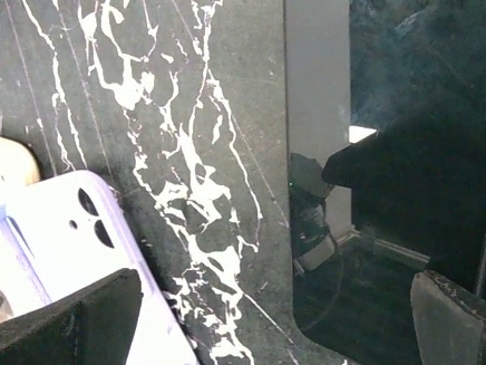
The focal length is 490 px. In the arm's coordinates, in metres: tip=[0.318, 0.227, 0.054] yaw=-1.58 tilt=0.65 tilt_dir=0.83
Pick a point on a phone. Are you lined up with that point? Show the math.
Phone: pixel (60, 219)
Where the gripper would land if lowered straight down: (327, 231)
Gap right in the picture ~ -0.152 m
Gap up in the picture ~ -0.027 m, ignoring height (the point only appears above the landing spot because of the viewpoint)
Picture right, in the arm's axes = (cos(yaw), sin(yaw)) = (cos(-1.58), sin(-1.58)) = (-0.009, -1.000)
Picture up, in the arm's axes = (-sin(yaw), cos(yaw)) = (1.000, -0.009)
Move = gap right * picture right + gap up * picture up = -0.152 * (-0.009, -1.000) + (-0.027) * (1.000, -0.009) = (-0.026, 0.152) m
Target = tip + move = (0.318, 0.227) + (-0.026, 0.152) = (0.292, 0.379) m
Distance to move = sqrt((-0.026)**2 + 0.152**2) = 0.154 m
Lined up (within 0.02 m)? 0.154 >= 0.02, so no
